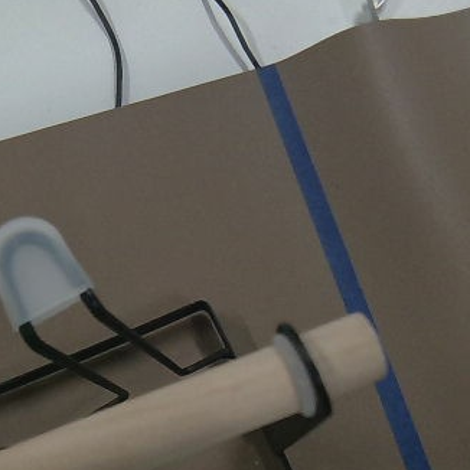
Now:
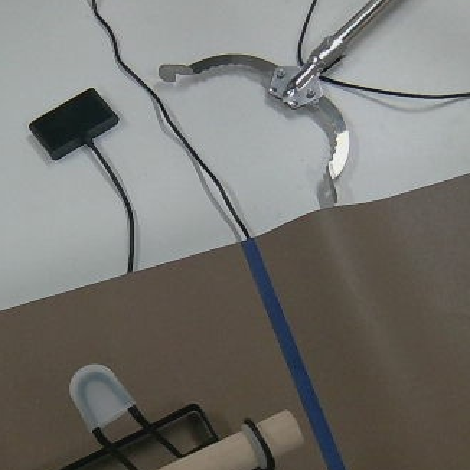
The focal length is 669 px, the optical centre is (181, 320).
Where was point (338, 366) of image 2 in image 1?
[382, 232]
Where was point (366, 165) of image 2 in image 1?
out of view
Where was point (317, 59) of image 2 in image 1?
out of view
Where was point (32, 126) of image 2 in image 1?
out of view
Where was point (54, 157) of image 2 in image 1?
out of view
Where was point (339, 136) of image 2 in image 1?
out of view
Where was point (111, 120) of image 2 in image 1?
out of view
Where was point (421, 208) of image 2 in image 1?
out of view
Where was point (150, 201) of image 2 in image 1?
[143, 37]
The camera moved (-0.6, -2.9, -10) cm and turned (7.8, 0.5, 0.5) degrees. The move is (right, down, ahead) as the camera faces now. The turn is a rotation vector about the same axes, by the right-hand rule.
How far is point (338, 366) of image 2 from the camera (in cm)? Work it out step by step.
Same point in image 1: (382, 232)
Lens distortion: small
Corrected for the turn = (382, 232) rotated by (-7.8, -0.5, -0.5) degrees = (374, 322)
Parallax in y = 322 - 366 = -44 px
Pixels from centre = 322 - 320 = 2 px
Depth = (focal length · move down - pixels from centre · move ahead) / parallax = (669 · (-2.9) - 2 · (-10)) / (-44) = (-1940.1 - (-20)) / (-44) = -1920.1 / (-44) = 43.6 cm
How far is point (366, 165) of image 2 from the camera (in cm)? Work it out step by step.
Same point in image 1: out of view, so can't triangulate
Estimated depth ≈ 61.0 cm
